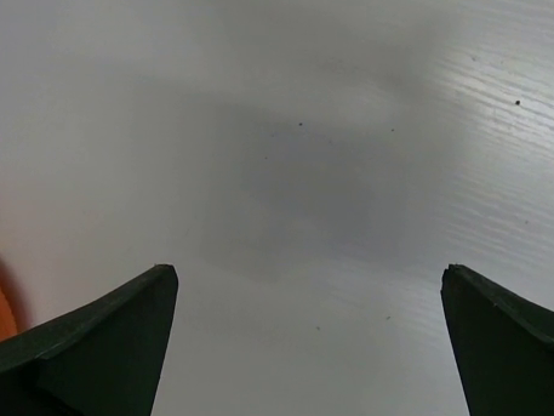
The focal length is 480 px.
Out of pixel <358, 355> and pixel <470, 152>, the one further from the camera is pixel <358, 355>.
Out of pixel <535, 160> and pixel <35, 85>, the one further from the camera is pixel <35, 85>.
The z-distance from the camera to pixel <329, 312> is twenty-seven centimetres.
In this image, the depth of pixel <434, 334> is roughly twenty-six centimetres.
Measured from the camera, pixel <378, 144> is twenty-four centimetres away.
